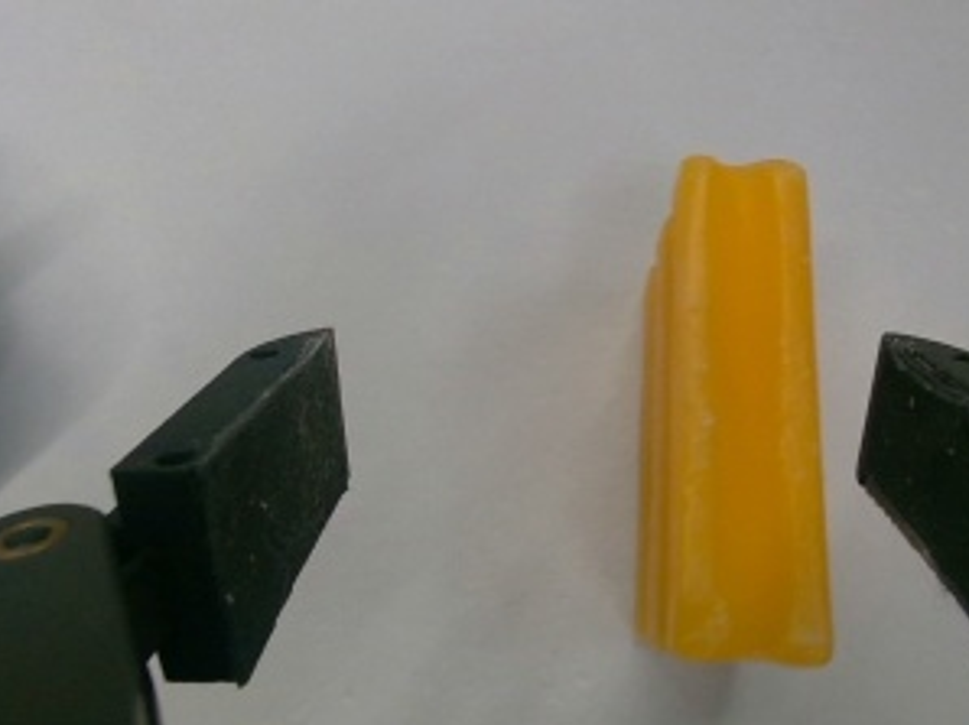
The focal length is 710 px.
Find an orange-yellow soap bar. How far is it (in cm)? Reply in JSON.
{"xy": [733, 606], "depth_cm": 12.8}
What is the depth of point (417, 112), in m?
0.244
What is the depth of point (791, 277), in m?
0.148
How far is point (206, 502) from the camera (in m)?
0.070
